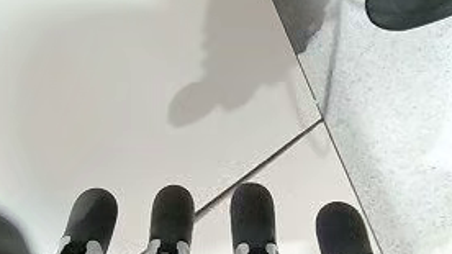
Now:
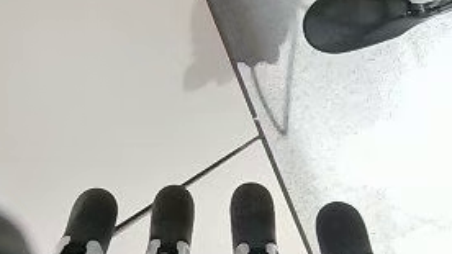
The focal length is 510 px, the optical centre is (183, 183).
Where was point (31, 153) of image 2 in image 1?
[114, 137]
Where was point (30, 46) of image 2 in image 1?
[106, 33]
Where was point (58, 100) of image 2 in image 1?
[133, 86]
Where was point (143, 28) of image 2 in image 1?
[204, 13]
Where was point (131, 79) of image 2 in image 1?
[197, 64]
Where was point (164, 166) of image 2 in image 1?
[232, 150]
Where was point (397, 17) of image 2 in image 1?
out of view
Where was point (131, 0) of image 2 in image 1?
out of view
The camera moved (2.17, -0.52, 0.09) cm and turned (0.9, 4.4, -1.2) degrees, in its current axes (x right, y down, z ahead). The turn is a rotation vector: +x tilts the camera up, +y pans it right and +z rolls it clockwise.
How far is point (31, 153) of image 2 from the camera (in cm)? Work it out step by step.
Same point in image 1: (114, 137)
Lens distortion: small
With the camera's turn undone = (114, 137) rotated by (-0.9, -4.4, 1.2) degrees = (75, 143)
Disparity in x = 75 - 31 = 44 px
Pixels from centre = 75 - 183 = -108 px
Depth = (focal length · move right - pixels from centre · move ahead) / disparity = (510 · 2.17 - (-108) · 0.09) / 44 = (1106.7 - (-9.72)) / 44 = 1116.42 / 44 = 25.4 cm
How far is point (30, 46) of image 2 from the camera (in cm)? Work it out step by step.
Same point in image 1: (106, 33)
Lens distortion: small
With the camera's turn undone = (106, 33) rotated by (-0.9, -4.4, 1.2) degrees = (69, 38)
Disparity in x = 69 - 30 = 39 px
Pixels from centre = 69 - 183 = -114 px
Depth = (focal length · move right - pixels from centre · move ahead) / disparity = (510 · 2.17 - (-114) · 0.09) / 39 = (1106.7 - (-10.26)) / 39 = 1116.96 / 39 = 28.6 cm
